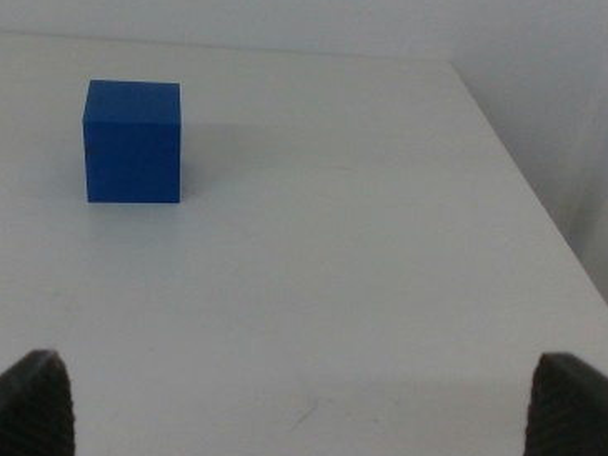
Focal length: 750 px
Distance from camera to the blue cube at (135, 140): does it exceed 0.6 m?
No
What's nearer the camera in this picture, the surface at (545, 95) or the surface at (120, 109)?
The surface at (120, 109)
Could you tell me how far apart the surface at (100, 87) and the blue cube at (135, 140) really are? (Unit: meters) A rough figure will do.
0.06 m
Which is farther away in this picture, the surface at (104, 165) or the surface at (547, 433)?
The surface at (104, 165)
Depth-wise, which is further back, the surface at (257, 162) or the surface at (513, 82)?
The surface at (513, 82)
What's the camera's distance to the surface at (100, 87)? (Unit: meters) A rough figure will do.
0.44 m
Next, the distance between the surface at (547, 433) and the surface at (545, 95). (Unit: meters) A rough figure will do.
0.63 m
